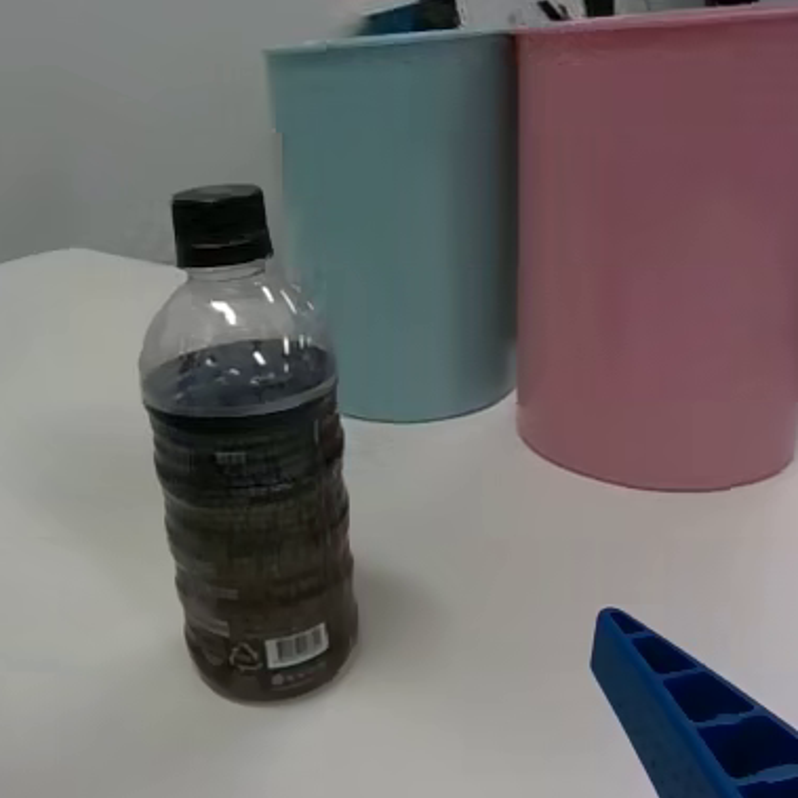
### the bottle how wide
64 millimeters wide.

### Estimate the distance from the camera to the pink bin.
Roughly 380 millimeters.

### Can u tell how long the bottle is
I'd say 184 millimeters.

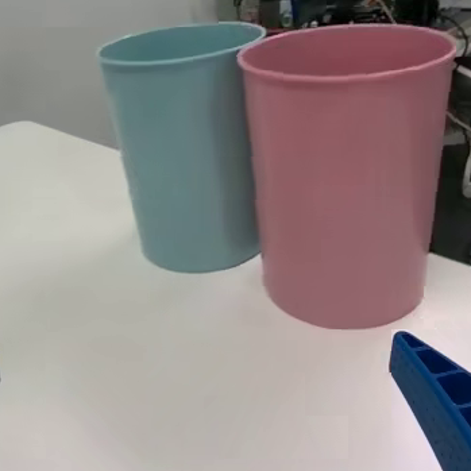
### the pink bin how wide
141 millimeters wide.

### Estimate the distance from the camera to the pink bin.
Roughly 369 millimeters.

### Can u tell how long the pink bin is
I'd say 264 millimeters.

